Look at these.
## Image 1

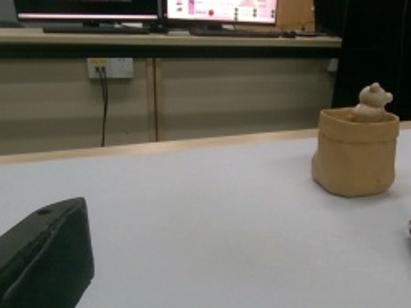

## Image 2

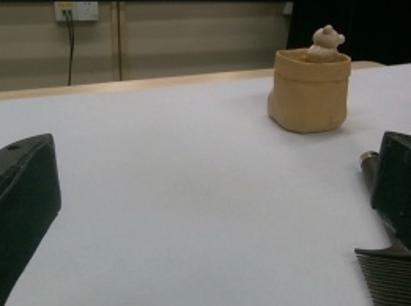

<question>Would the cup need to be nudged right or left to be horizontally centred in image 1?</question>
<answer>left</answer>
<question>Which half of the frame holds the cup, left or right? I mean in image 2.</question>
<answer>right</answer>
